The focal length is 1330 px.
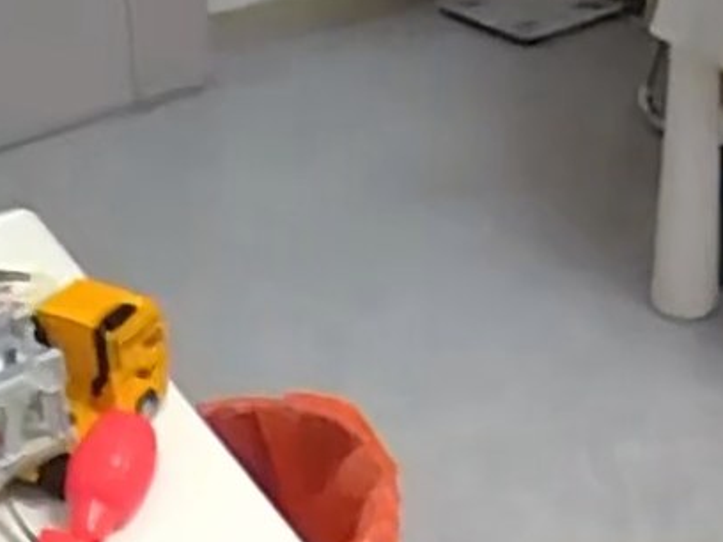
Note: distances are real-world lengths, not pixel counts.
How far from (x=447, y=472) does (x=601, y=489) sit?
7.43 inches

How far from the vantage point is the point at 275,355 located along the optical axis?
2215 mm

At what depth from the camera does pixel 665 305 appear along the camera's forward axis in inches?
73.33

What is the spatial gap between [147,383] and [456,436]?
38.46 inches

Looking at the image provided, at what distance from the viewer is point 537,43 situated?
115.31 inches

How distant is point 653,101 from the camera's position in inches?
101.56

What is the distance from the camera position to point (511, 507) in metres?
1.614

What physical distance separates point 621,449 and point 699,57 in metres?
0.486

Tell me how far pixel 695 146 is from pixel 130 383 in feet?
3.867

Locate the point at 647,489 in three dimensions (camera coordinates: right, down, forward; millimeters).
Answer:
(345, 267, 1654)

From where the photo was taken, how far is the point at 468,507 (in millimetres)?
1600

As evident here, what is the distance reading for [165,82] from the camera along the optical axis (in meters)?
2.677

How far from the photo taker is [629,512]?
64.12 inches

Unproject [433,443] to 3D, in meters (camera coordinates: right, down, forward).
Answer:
(0.092, 0.225, 1.737)

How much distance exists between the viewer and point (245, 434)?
118.8 centimetres

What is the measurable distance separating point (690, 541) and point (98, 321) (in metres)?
1.034

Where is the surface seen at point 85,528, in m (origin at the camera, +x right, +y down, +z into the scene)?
(-0.143, 0.134, 0.676)
